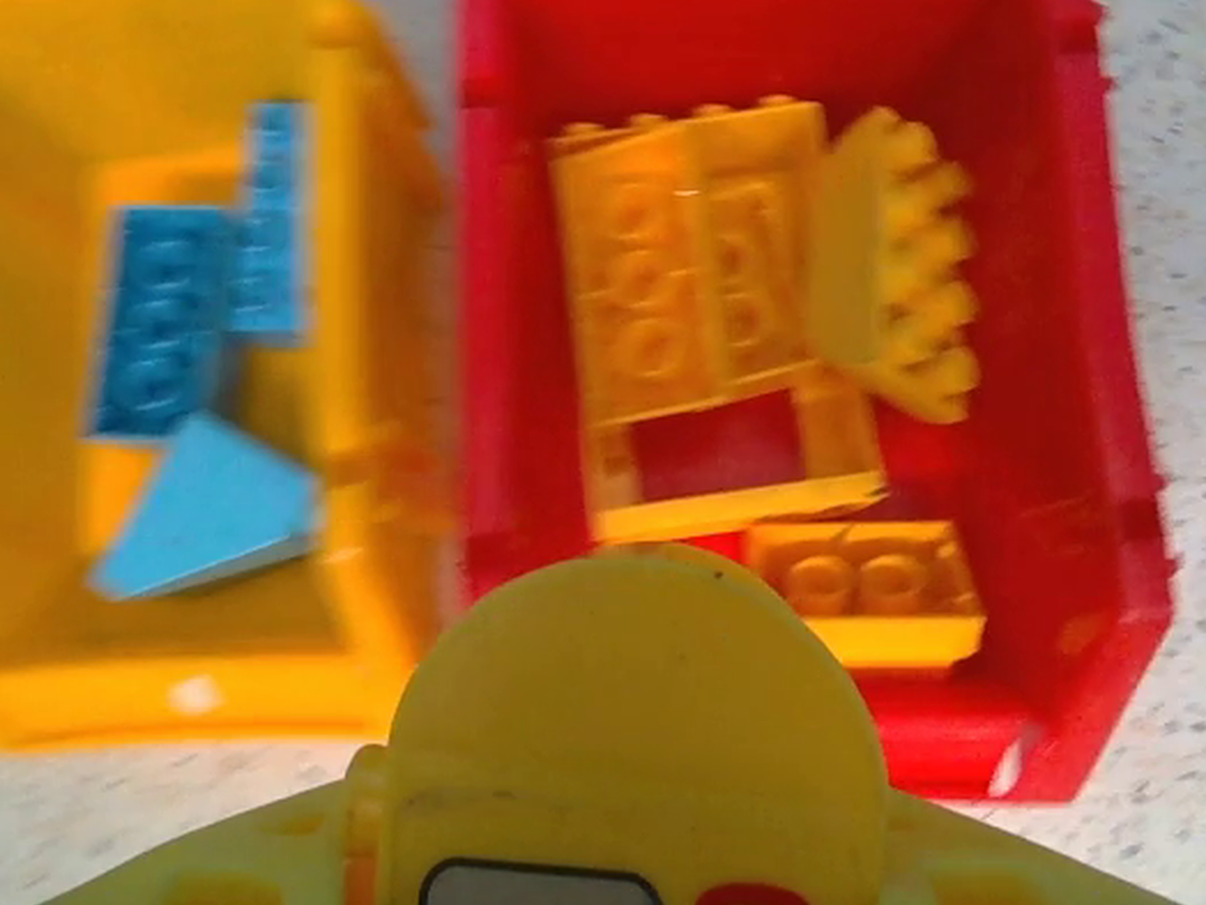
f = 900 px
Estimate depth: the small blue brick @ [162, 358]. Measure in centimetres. About 23.4 cm from the camera.
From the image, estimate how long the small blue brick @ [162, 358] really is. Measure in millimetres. That's around 62 mm.
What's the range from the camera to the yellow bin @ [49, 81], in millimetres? About 223 mm from the camera.
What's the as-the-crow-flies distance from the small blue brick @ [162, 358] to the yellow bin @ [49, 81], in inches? Close to 2.9 in.
